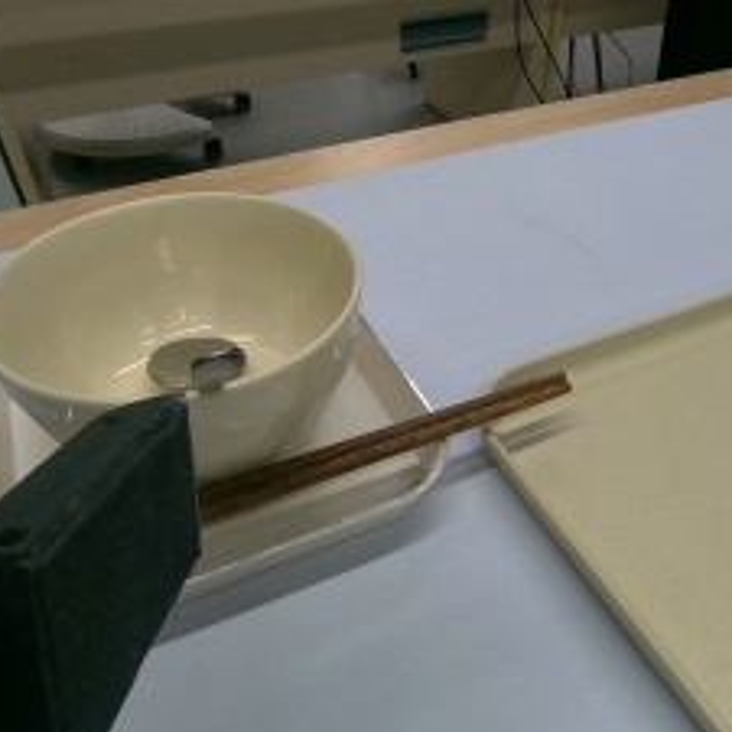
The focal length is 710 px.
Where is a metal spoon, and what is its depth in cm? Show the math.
Location: (193, 366)
Endpoints: (148, 366), (245, 366)
Apparent size = 245 − 148 = 97 px
Actual size ≈ 3.7 cm
Distance from the camera = focal length × actual size / apparent size = 710 × 3.7 / 97 = 27.1 cm
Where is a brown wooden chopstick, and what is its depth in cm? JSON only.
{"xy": [232, 496], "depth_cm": 21.8}
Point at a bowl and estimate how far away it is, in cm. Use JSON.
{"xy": [203, 265], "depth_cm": 28.1}
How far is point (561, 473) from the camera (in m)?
0.253
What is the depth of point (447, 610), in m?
0.216
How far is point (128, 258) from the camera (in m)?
0.268
